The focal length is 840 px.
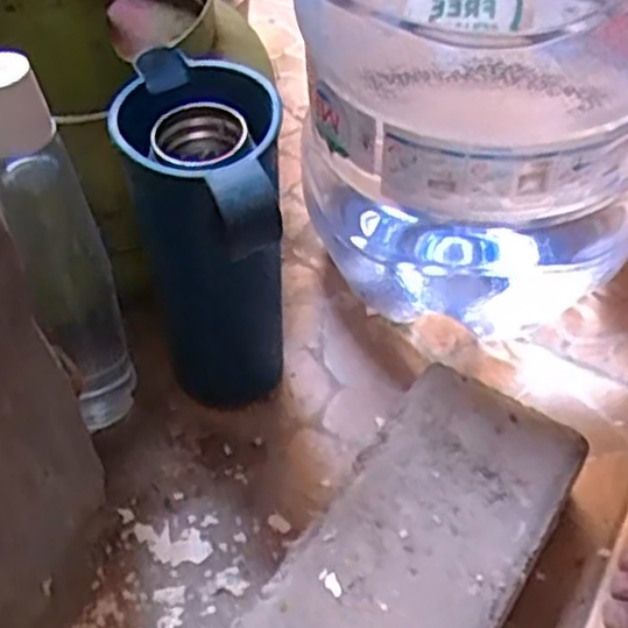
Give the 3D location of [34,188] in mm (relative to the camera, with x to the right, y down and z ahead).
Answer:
(-150, -67, 438)

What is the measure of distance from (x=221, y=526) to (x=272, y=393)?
0.335ft

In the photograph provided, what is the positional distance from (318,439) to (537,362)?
0.17 metres

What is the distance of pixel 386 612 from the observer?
17.40 inches

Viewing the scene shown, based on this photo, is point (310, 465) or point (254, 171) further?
point (310, 465)

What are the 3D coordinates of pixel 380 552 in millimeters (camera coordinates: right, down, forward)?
(34, 125, 461)

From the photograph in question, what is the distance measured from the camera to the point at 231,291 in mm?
559

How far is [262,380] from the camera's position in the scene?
597 mm

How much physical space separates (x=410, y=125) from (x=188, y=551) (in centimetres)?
29.0

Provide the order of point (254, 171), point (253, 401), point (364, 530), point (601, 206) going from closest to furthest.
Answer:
point (254, 171), point (364, 530), point (601, 206), point (253, 401)

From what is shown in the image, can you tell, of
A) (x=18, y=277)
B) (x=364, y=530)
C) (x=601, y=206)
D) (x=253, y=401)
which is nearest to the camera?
(x=18, y=277)

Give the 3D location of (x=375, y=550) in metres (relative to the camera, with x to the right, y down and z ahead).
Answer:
(0.032, 0.124, 0.461)

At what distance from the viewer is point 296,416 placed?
1.935 ft

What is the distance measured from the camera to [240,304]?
56.5 centimetres

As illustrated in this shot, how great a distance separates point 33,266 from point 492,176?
0.879 feet

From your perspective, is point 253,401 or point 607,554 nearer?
point 607,554

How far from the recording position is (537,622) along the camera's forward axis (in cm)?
50.6

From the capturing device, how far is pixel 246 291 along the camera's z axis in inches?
21.93

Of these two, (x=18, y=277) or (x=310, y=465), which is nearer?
(x=18, y=277)

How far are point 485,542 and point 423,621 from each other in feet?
0.18

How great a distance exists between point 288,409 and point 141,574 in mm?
146

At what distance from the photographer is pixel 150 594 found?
1.675 ft

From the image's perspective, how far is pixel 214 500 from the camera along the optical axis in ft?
1.80
